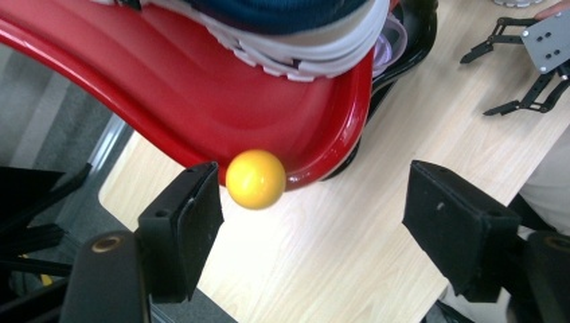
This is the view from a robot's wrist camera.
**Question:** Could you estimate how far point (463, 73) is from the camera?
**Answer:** ~44.2 cm.

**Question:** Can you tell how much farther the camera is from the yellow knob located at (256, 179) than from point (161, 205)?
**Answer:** ~6.8 cm.

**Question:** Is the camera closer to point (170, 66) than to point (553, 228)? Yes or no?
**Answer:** Yes.

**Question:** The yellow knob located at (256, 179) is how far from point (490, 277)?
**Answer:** ~9.7 cm.

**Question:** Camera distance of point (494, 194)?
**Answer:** ~43.1 cm.

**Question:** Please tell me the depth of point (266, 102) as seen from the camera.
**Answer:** ~17.1 cm.

